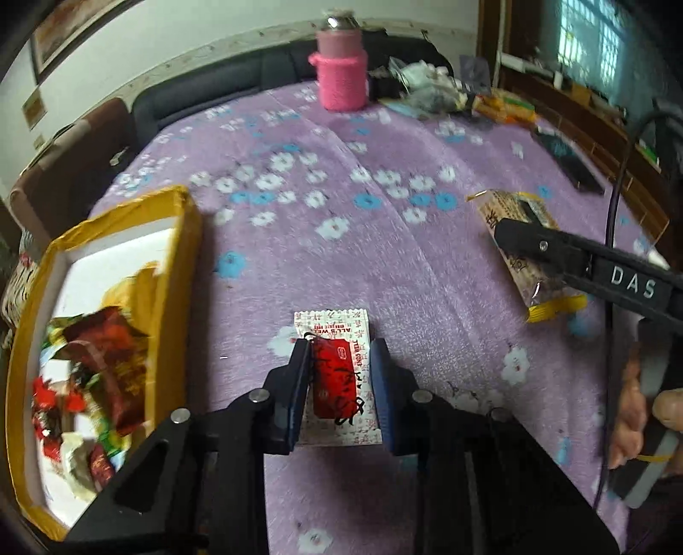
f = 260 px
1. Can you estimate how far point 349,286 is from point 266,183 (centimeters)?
15 centimeters
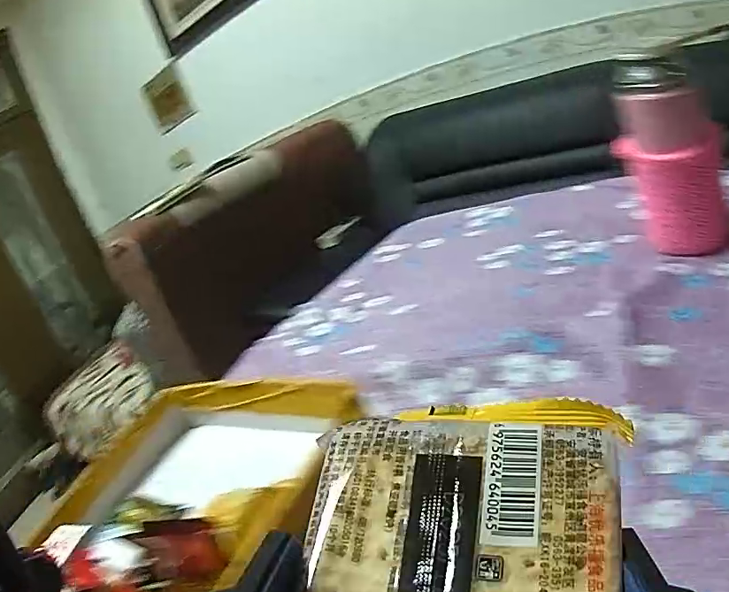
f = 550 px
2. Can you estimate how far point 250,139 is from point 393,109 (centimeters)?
71 centimeters
